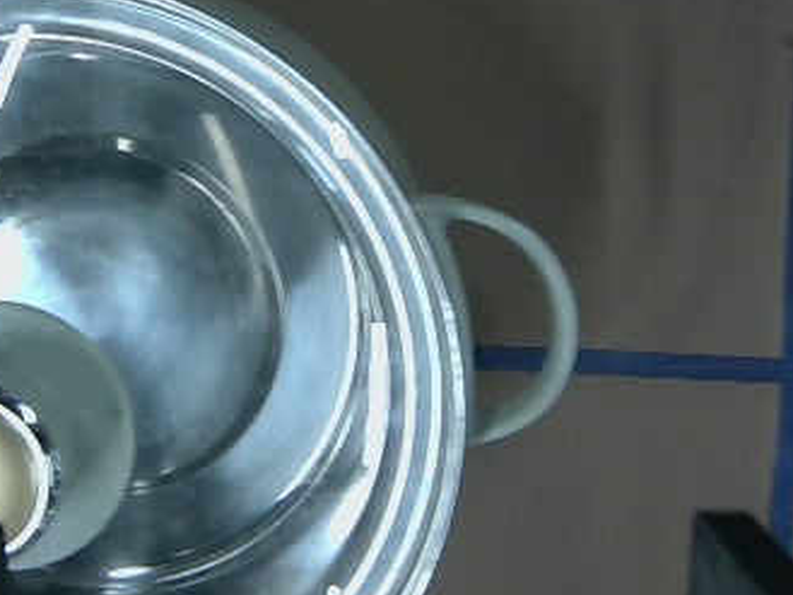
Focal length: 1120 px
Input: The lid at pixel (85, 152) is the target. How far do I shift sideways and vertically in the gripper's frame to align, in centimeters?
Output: Shift 7.5 cm left and 2.6 cm up.
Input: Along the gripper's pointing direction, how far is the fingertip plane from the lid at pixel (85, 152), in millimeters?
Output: About 247 mm.
